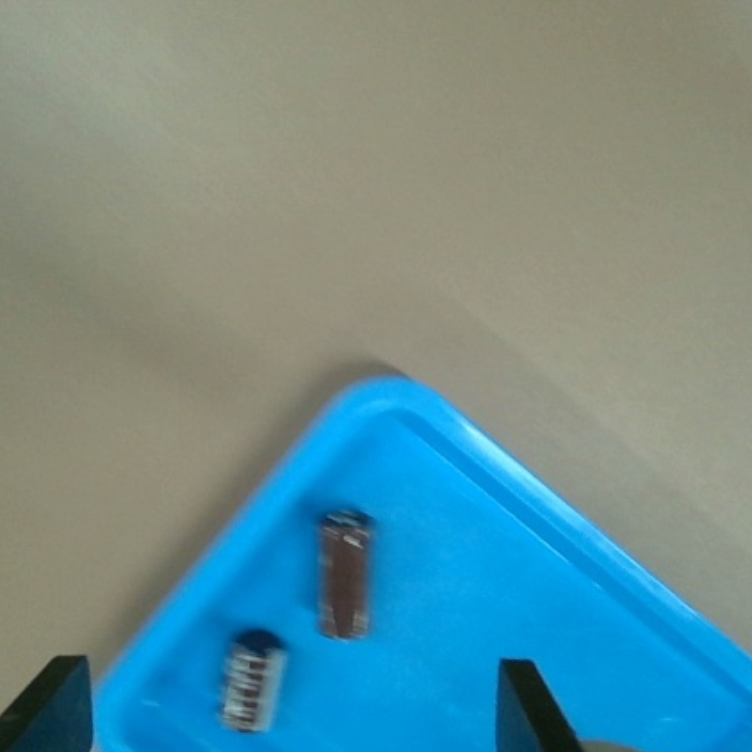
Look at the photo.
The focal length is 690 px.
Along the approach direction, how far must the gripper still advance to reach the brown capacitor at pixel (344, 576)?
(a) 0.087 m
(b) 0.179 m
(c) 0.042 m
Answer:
(b)
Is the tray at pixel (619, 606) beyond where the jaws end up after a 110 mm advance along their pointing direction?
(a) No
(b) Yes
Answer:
(b)
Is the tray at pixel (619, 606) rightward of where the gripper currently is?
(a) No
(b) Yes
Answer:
(b)
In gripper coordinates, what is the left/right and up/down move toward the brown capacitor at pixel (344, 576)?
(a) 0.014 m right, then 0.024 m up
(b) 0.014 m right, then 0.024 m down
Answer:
(b)
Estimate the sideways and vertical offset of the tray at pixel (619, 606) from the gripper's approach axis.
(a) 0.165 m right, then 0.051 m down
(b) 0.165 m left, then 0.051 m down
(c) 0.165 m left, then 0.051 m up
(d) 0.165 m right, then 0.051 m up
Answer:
(a)
